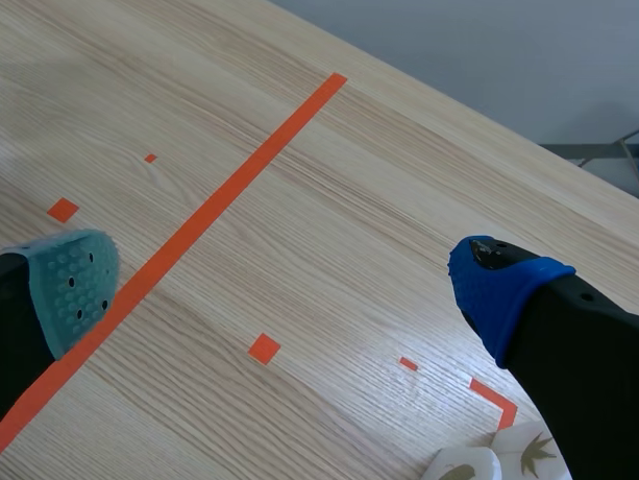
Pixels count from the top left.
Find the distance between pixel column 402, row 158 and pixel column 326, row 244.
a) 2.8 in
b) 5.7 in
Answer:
b) 5.7 in
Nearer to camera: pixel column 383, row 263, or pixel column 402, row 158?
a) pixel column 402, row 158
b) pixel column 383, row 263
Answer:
b) pixel column 383, row 263
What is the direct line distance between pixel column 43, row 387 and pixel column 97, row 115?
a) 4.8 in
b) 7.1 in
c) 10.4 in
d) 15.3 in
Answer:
c) 10.4 in
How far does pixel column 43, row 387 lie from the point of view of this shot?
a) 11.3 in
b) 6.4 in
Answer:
a) 11.3 in
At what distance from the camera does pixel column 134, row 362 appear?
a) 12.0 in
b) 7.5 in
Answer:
a) 12.0 in
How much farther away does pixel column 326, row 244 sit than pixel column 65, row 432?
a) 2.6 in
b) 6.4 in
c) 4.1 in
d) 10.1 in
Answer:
c) 4.1 in
